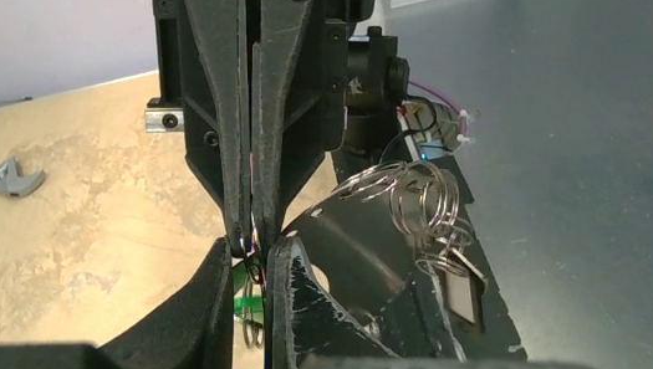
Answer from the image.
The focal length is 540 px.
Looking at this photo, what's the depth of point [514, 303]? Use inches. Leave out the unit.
17.9

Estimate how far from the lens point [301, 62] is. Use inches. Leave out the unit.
7.2

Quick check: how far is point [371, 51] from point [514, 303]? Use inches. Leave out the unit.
9.6

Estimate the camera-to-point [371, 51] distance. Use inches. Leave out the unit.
18.3

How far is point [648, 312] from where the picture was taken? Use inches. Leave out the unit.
17.1

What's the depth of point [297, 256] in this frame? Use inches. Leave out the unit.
5.1

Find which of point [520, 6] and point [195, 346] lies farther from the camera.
point [520, 6]

